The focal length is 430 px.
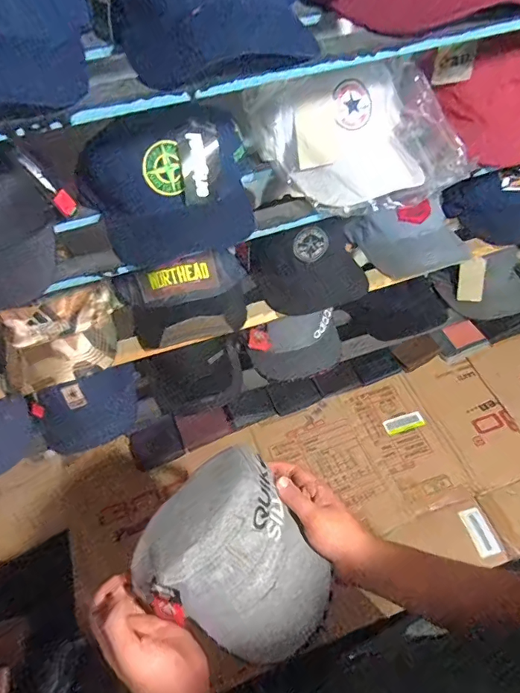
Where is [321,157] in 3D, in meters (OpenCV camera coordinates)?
(0.070, -0.217, 0.502)

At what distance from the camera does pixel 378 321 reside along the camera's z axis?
34.46 inches

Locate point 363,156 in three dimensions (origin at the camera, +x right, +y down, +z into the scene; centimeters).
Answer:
(12.1, -22.4, 51.5)

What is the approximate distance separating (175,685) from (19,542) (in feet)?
3.044

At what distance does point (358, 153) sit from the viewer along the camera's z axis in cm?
51.4

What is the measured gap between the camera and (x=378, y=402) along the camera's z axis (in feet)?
3.343

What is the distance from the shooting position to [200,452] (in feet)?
3.214

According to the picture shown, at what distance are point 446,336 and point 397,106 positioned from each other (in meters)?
0.696

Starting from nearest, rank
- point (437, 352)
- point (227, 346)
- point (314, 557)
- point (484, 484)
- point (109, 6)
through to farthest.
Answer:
point (109, 6), point (314, 557), point (227, 346), point (484, 484), point (437, 352)

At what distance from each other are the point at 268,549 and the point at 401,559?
142 mm

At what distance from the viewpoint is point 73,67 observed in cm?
35.9

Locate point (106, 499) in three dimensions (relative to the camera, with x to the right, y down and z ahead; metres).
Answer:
(-0.333, 0.331, 0.927)

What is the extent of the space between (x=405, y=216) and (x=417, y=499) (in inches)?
22.28

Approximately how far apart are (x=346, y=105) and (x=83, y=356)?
456 millimetres

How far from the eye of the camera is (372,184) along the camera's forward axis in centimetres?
49.7

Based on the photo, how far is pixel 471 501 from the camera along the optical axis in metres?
0.877

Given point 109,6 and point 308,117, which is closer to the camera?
point 109,6

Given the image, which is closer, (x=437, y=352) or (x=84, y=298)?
(x=84, y=298)

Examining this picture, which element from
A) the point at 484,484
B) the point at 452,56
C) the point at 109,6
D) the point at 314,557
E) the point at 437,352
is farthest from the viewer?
the point at 437,352

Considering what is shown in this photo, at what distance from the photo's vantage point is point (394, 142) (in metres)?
0.528

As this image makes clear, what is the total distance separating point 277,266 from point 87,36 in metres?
0.491

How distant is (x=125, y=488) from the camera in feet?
3.096

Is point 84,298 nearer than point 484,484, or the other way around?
point 84,298
